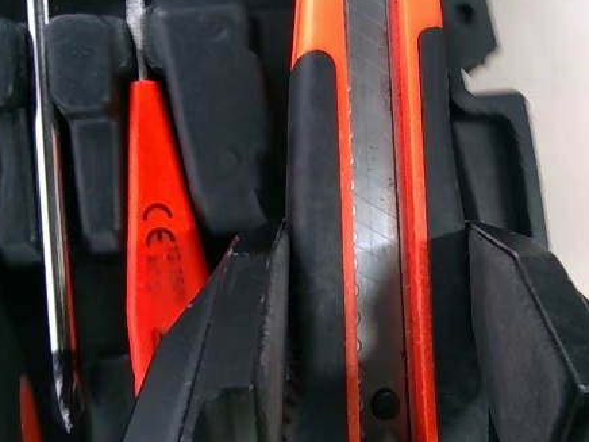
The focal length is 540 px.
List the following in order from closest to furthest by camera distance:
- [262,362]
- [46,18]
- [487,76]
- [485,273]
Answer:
[262,362], [485,273], [46,18], [487,76]

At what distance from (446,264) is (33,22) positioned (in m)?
0.10

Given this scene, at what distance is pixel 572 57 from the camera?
0.14 meters

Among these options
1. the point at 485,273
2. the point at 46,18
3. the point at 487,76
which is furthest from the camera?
the point at 487,76

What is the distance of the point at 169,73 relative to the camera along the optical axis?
0.358 ft

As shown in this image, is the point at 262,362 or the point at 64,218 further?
the point at 64,218

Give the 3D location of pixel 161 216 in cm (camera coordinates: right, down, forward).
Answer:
(-2.6, -0.1, 10.7)

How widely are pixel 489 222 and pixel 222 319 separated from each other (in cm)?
6.0

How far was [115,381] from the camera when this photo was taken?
10.8cm

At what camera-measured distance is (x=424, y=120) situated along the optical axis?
4.09 inches

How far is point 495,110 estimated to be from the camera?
4.19 inches

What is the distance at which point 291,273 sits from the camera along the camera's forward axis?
9.8cm

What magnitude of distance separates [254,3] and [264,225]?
55 mm

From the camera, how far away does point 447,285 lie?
3.85 inches

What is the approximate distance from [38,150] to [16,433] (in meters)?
0.05

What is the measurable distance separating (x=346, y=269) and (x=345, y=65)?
0.04m

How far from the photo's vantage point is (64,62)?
108mm

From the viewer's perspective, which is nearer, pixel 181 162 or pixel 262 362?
pixel 262 362

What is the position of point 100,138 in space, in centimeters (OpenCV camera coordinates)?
(-3.9, -1.7, 11.0)

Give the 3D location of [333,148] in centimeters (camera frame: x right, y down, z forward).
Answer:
(0.7, -1.4, 10.0)

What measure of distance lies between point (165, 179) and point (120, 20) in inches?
1.38

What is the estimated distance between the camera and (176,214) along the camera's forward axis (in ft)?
0.35

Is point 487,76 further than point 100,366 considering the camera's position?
Yes
